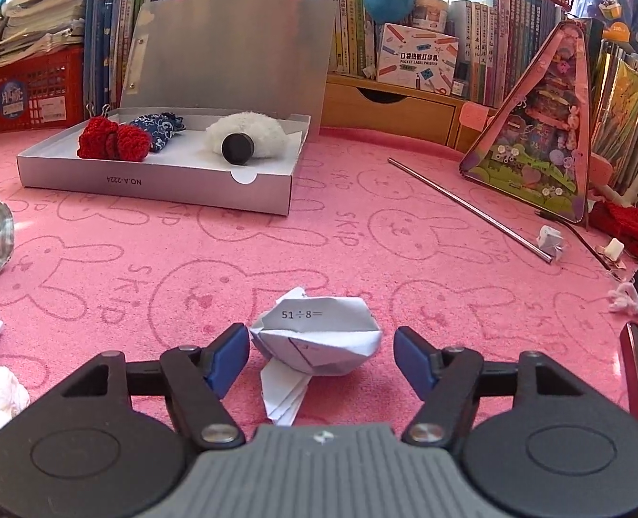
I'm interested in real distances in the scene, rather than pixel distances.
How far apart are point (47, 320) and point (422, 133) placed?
52.1cm

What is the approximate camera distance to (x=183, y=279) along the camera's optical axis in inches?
8.07

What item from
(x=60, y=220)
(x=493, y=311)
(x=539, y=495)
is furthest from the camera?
(x=60, y=220)

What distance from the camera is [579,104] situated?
30.9cm

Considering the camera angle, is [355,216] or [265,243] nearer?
[265,243]

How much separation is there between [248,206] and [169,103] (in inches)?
12.13

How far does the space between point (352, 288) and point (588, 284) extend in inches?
9.00

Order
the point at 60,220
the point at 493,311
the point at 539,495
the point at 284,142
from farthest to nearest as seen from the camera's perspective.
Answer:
1. the point at 284,142
2. the point at 60,220
3. the point at 493,311
4. the point at 539,495

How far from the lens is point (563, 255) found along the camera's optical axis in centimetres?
29.7

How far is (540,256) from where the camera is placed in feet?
0.94

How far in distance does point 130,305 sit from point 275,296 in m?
0.09

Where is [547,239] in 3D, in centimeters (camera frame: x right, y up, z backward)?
(21.6, 1.6, -28.6)

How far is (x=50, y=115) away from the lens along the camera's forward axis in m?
0.46

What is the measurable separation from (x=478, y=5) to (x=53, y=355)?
0.64 metres

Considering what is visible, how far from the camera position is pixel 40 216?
237mm

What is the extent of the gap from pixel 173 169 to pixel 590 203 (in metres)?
0.56

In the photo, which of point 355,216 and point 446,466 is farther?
point 355,216

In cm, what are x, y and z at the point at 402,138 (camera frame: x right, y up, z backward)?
(12.3, 17.8, -49.3)

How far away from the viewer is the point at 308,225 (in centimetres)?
27.9

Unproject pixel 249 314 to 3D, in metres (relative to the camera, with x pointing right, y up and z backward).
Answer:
(-0.038, -0.030, -0.191)

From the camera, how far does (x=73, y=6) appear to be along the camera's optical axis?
35.3 cm

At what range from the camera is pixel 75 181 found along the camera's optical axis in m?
0.27
